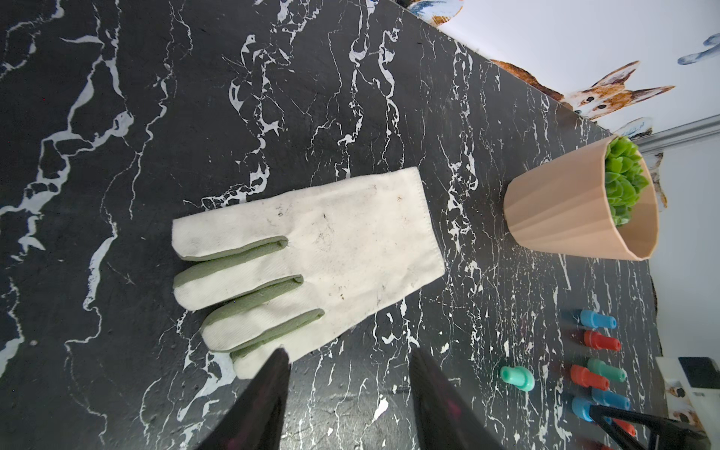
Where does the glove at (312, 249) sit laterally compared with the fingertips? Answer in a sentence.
The TCP must translate sideways to align with the glove at (312, 249), by 4 cm left.

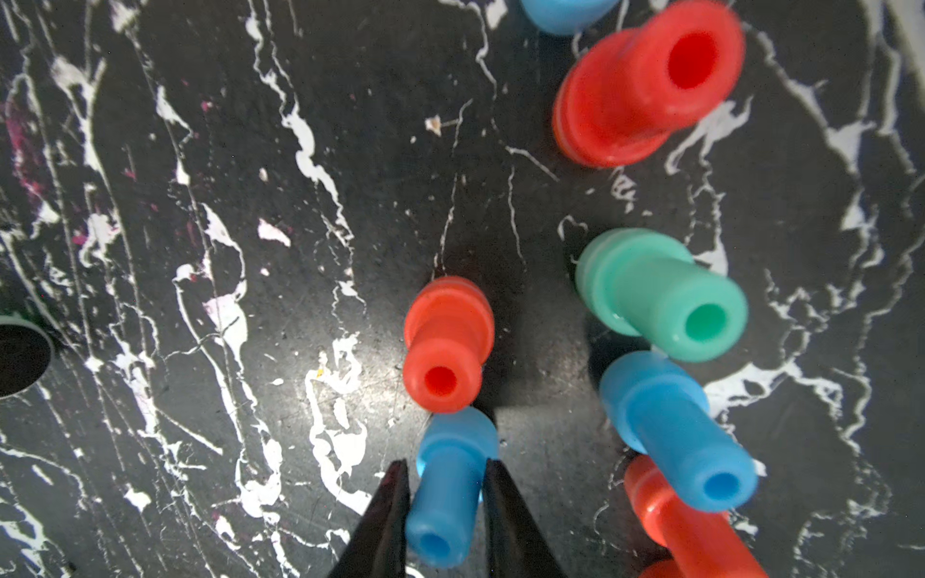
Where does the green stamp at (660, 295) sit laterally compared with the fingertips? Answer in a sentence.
The TCP must translate sideways to align with the green stamp at (660, 295), by 4 cm right.

